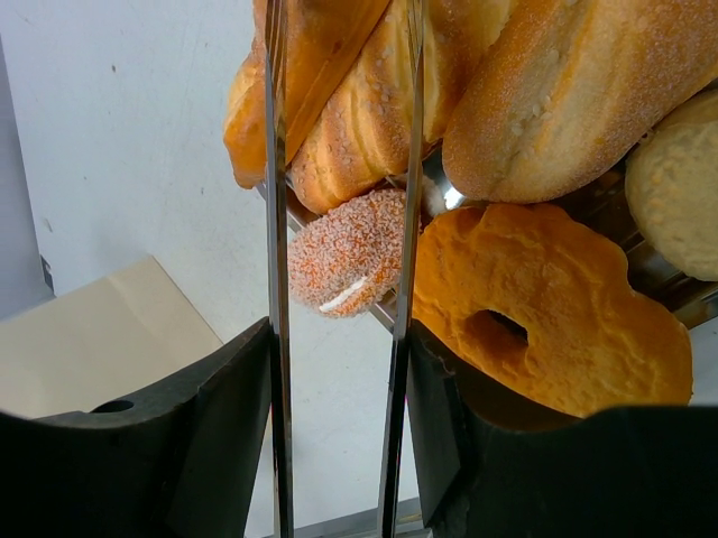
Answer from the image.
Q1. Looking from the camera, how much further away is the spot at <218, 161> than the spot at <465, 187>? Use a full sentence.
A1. The offset in depth of the spot at <218, 161> relative to the spot at <465, 187> is 17.1 cm.

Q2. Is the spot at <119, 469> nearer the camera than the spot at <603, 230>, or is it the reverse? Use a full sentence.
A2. Of the spot at <119, 469> and the spot at <603, 230>, nearest the camera position is the spot at <119, 469>.

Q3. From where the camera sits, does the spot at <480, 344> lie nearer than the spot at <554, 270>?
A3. No.

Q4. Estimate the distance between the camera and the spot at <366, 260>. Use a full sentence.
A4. The distance between the lens and the spot at <366, 260> is 24.7 cm.

